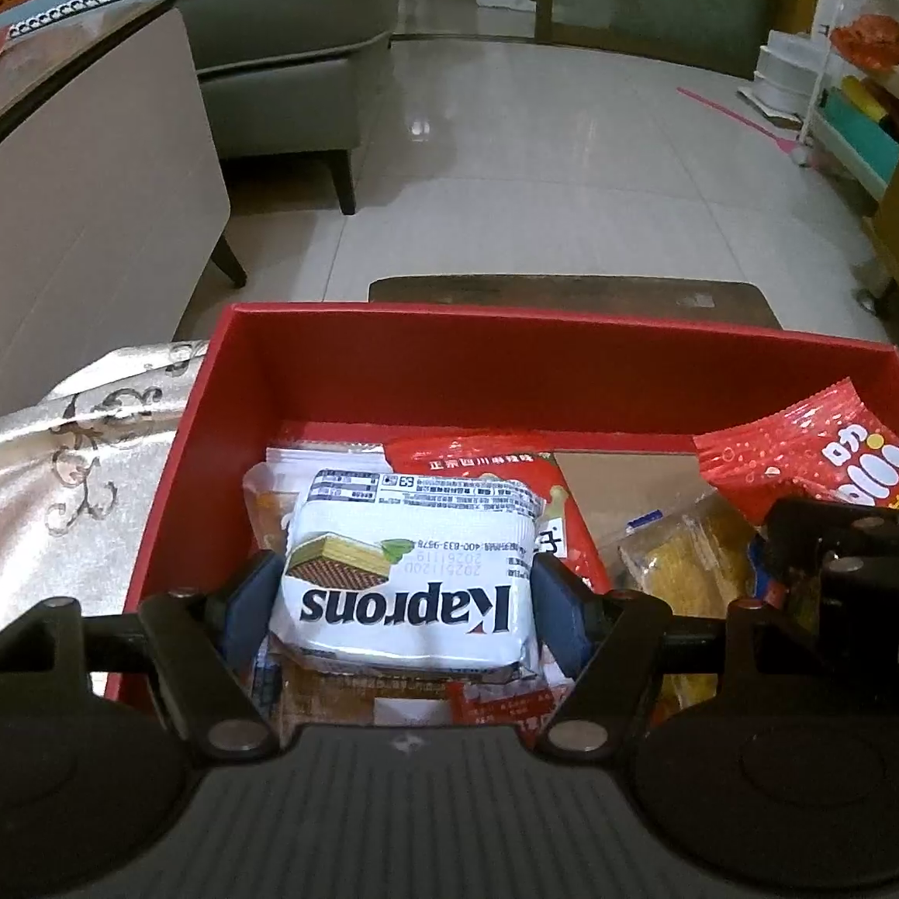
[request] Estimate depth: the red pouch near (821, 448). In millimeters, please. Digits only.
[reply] 146
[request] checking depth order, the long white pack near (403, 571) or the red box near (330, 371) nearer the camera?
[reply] long white pack
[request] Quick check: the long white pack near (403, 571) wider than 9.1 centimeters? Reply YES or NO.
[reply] NO
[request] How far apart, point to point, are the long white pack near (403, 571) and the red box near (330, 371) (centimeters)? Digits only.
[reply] 10.1
